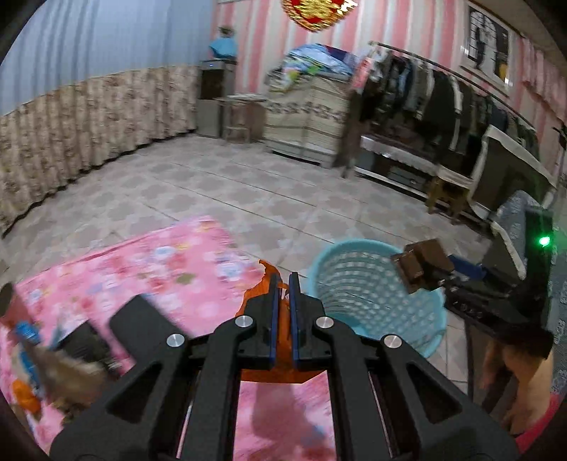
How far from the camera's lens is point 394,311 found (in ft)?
1.331

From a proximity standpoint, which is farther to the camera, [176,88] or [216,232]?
[176,88]

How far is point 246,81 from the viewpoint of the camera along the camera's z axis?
2296 millimetres

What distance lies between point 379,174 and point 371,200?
445 millimetres

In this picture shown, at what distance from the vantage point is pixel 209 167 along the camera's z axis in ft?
5.837

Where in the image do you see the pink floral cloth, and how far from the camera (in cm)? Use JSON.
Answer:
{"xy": [159, 269], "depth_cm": 30.7}

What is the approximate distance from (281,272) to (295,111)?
155.7cm

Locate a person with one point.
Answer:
(524, 372)

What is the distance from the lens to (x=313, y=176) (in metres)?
1.865

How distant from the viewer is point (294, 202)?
146.3cm

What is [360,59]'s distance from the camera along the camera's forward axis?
1377mm

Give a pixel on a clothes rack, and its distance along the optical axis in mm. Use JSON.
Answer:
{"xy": [442, 92], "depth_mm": 1205}

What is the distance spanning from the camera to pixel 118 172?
5.186ft

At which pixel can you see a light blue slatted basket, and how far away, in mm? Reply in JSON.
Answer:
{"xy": [354, 287], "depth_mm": 454}

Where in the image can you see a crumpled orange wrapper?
[262,283]

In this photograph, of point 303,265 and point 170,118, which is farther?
point 170,118

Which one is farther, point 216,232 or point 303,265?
point 303,265

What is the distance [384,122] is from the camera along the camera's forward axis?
61.40 inches

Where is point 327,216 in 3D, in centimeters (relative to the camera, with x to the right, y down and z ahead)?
(28.3, -6.1, 138.8)

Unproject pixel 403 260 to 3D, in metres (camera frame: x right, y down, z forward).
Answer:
(0.128, 0.037, 0.207)

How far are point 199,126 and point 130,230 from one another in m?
2.032

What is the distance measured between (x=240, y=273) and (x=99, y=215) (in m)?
1.391
